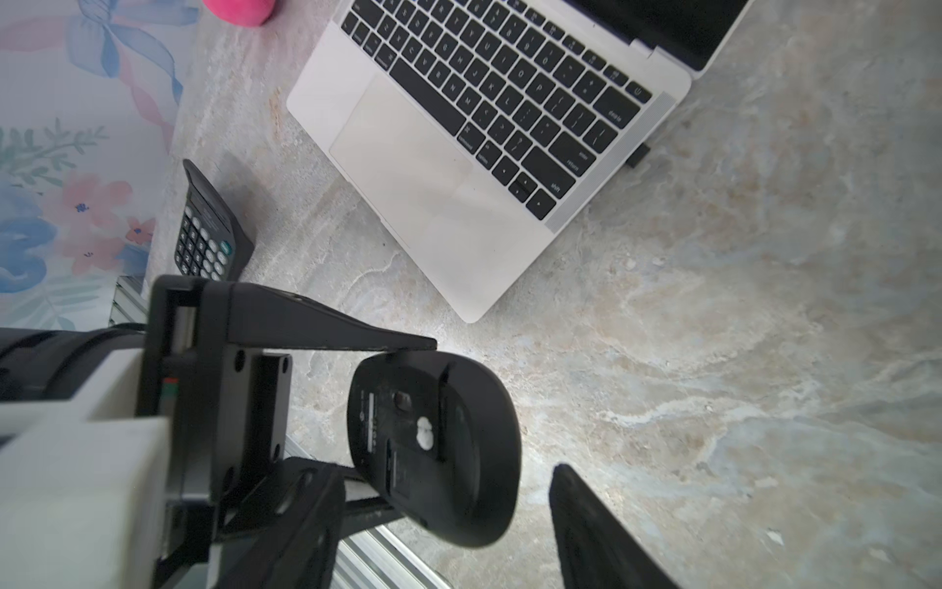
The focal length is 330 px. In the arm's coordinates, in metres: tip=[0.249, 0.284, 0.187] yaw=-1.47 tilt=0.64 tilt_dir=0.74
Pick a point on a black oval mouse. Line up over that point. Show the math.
Black oval mouse: at (458, 459)
Spot straight below the gripper: (460, 473)
Error right in the image ≈ -0.001 m
Error up in the image ≈ 0.003 m
Image right, in the arm's axes = (cos(yaw), sin(yaw)) = (cos(-1.47), sin(-1.47)) = (0.101, -0.995)
Image up, in the arm's axes = (-sin(yaw), cos(yaw)) = (0.995, 0.101)
Move = error right × image right + error up × image up = -0.001 × (0.101, -0.995) + 0.003 × (0.995, 0.101) = (0.003, 0.001) m
New position = tip + move = (0.249, 0.284) + (0.003, 0.001) = (0.252, 0.285) m
Length of the move = √(0.003² + 0.001²) = 0.003 m
Lined up to begin with (within 0.02 m)? 0.003 < 0.02, so yes
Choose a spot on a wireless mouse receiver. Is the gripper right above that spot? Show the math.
Wireless mouse receiver: at (638, 154)
Spot straight below the gripper: (460, 473)
Error right in the image ≈ 0.064 m
Error up in the image ≈ 0.144 m
Image right, in the arm's axes = (cos(yaw), sin(yaw)) = (cos(-1.47), sin(-1.47)) = (0.101, -0.995)
Image up, in the arm's axes = (-sin(yaw), cos(yaw)) = (0.995, 0.101)
Move = error right × image right + error up × image up = 0.064 × (0.101, -0.995) + 0.144 × (0.995, 0.101) = (0.150, -0.049) m
New position = tip + move = (0.249, 0.284) + (0.150, -0.049) = (0.399, 0.235) m
Length of the move = √(0.150² + (-0.049)²) = 0.158 m
Lined up (within 0.02 m)? 0.158 ≥ 0.02, so no
